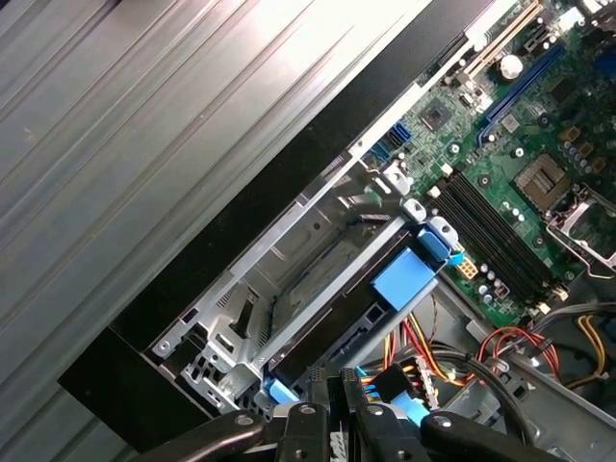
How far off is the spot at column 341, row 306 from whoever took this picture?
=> Estimated at 0.196 m.
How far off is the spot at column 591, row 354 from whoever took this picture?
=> Estimated at 0.363 m.
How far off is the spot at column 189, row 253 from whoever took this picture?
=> Estimated at 0.167 m.
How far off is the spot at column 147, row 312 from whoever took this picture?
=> Estimated at 0.168 m.
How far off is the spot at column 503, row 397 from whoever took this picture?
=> Estimated at 0.282 m.
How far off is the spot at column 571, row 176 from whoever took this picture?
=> Estimated at 0.343 m.
